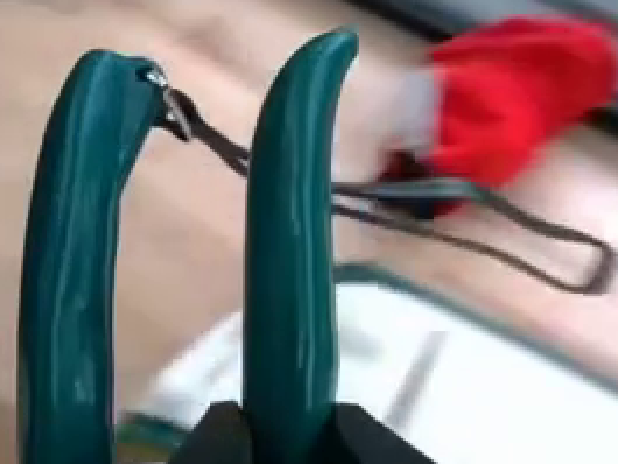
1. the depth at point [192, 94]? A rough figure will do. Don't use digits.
Forty-four centimetres
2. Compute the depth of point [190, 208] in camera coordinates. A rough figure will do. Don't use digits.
Thirty-nine centimetres
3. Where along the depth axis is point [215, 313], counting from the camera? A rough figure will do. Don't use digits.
Thirty-five centimetres
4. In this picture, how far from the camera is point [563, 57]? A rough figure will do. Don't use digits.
Thirty-eight centimetres
